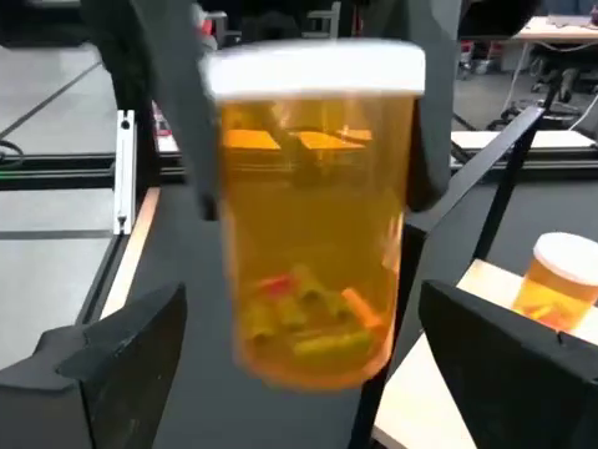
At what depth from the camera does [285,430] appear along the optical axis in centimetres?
27.4

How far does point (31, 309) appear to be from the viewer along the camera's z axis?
1.502 meters

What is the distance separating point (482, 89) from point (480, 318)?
14.721 ft

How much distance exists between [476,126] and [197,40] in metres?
3.486

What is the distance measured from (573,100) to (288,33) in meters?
4.039

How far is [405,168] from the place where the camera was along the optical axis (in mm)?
87

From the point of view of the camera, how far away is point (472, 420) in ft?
0.287

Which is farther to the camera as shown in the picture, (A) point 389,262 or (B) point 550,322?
(B) point 550,322

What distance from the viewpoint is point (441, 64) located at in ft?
0.312

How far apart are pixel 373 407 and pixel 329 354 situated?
15.2cm

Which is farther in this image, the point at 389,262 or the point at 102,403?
the point at 389,262

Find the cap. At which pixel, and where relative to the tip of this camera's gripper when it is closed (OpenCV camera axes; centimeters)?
[314,71], offset (0.2, -4.6, -3.9)

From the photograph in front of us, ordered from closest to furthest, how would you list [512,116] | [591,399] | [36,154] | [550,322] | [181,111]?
[591,399], [181,111], [550,322], [36,154], [512,116]

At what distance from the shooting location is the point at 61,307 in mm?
1526

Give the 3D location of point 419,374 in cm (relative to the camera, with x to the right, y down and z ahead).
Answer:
(7.6, 9.6, 26.3)

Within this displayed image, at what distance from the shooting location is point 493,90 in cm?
397.8

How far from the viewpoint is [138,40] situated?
0.087 m

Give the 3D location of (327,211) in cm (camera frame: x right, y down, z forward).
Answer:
(0.5, -0.3, 8.1)

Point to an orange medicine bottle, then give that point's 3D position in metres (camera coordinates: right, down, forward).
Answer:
(318, 237), at (0.004, 0.003, 0.084)
